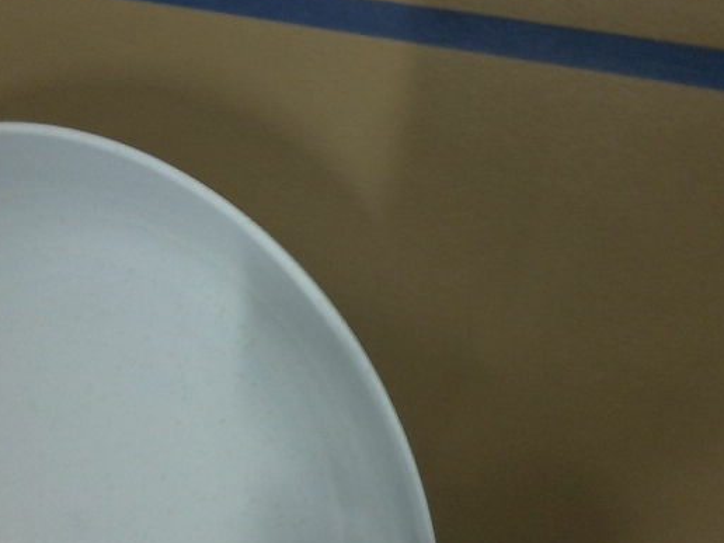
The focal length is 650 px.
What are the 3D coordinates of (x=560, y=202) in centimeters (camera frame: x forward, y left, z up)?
(17.0, -5.2, 1.8)

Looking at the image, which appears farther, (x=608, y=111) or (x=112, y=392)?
(x=112, y=392)

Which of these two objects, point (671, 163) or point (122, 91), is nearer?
point (671, 163)

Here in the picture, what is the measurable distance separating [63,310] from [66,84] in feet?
0.218

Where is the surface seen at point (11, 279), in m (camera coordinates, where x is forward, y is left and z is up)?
(0.187, 0.100, -0.002)

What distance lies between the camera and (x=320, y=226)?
0.181 meters

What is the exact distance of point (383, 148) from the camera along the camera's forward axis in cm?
17.6

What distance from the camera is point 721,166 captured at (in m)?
0.162

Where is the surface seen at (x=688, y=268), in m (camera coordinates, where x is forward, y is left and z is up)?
(0.166, -0.084, 0.001)

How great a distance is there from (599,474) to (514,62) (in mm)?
112

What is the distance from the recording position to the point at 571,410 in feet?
0.570

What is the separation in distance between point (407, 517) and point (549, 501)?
4.8cm

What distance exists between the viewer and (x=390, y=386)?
0.180 metres

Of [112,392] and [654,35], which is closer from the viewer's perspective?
[654,35]

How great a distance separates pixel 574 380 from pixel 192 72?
13.6 centimetres

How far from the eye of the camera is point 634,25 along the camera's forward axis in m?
0.163

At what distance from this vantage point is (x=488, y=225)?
0.569ft

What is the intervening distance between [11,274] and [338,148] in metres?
0.100

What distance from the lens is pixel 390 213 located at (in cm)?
17.7

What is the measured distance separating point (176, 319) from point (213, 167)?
4.4 cm

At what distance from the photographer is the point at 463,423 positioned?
0.178m
